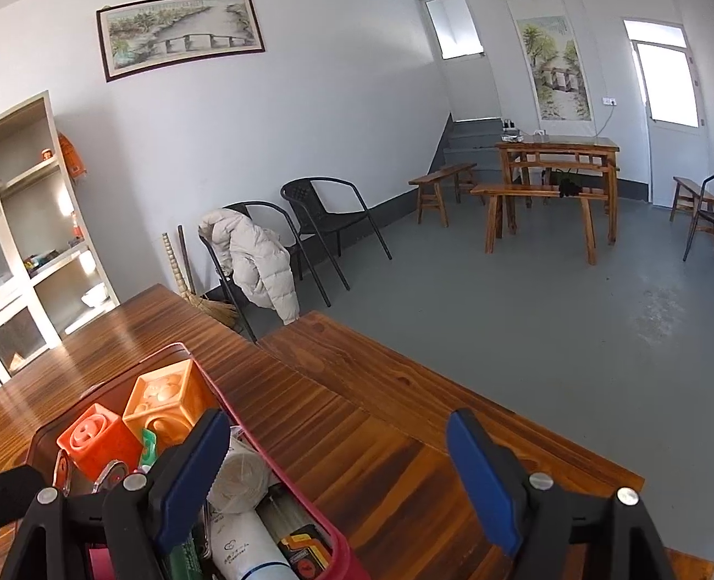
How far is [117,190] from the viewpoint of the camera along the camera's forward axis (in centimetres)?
155.7

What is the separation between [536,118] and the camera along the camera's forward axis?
3214 millimetres

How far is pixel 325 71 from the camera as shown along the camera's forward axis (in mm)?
2484

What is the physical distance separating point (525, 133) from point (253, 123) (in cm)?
311.9

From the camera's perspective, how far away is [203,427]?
0.088 meters

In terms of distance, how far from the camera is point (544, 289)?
1.691 meters

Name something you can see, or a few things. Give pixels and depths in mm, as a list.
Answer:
- white cylindrical bottle [256, 557]: 112 mm

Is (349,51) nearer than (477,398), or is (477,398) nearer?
(477,398)

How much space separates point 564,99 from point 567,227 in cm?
180.8

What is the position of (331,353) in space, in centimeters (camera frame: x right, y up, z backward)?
(-6.4, -16.2, -84.6)

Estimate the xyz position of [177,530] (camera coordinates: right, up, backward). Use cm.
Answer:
(-4.1, -5.5, -5.5)

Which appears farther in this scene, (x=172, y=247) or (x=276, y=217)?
(x=276, y=217)

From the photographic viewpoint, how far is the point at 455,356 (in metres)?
1.393

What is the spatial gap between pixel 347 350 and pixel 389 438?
0.644 metres

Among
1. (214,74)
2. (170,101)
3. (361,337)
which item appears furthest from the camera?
(214,74)

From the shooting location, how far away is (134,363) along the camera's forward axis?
0.377 m

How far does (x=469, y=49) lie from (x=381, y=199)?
8.368 ft

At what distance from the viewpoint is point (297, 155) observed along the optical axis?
2.438 m
